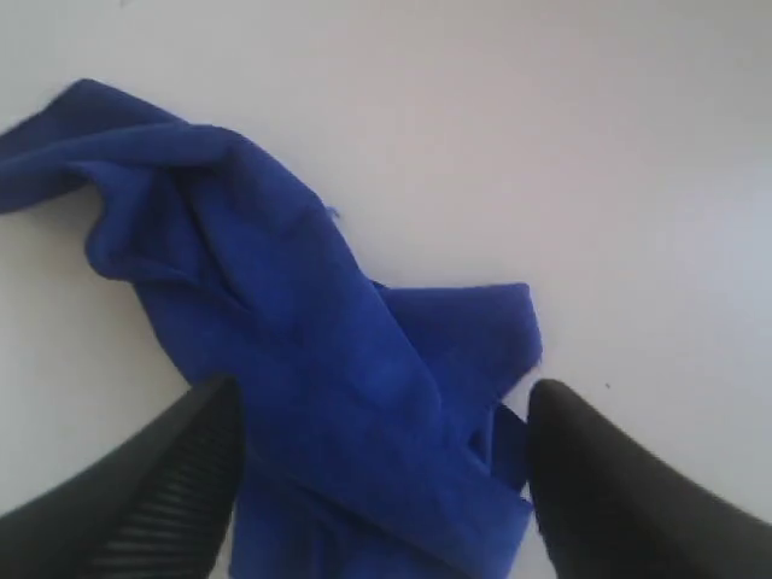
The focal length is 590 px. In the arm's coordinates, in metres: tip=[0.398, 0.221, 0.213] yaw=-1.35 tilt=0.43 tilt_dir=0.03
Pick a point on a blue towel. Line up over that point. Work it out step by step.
Blue towel: pixel (387, 471)
Where the gripper would land: (344, 354)
Offset right in the image ≈ 0.021 m
Offset up in the image ≈ -0.055 m
Image right, in the arm's axes = (cos(yaw), sin(yaw)) = (cos(-1.35), sin(-1.35)) = (0.219, -0.976)
Image up, in the arm's axes = (-sin(yaw), cos(yaw)) = (0.976, 0.219)
Move = offset right × image right + offset up × image up = 0.021 × (0.219, -0.976) + (-0.055) × (0.976, 0.219) = (-0.049, -0.033) m
Target = tip + move = (0.398, 0.221) + (-0.049, -0.033) = (0.349, 0.188) m
Length of the move = √((-0.049)² + (-0.033)²) = 0.059 m
Lined up to begin with (within 0.02 m)? 0.059 ≥ 0.02, so no
